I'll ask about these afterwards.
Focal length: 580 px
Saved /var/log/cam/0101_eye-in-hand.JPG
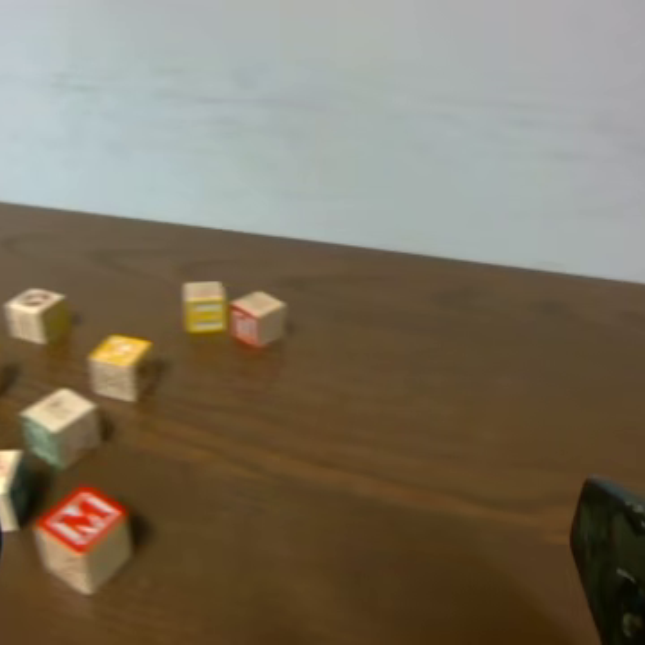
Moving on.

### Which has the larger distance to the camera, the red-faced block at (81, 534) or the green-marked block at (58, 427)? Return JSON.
{"result": "green-marked block"}

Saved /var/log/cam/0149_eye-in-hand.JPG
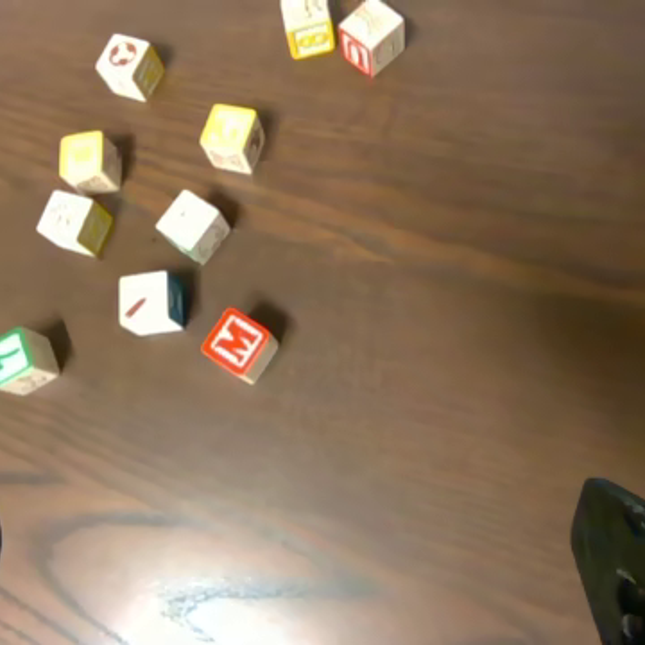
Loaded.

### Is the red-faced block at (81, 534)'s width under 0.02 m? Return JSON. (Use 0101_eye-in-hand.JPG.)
{"result": false}

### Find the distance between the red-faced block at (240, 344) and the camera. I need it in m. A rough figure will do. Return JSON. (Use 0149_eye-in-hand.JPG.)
{"result_m": 0.33}

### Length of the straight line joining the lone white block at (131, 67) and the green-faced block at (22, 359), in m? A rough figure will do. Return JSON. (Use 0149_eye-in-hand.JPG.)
{"result_m": 0.20}

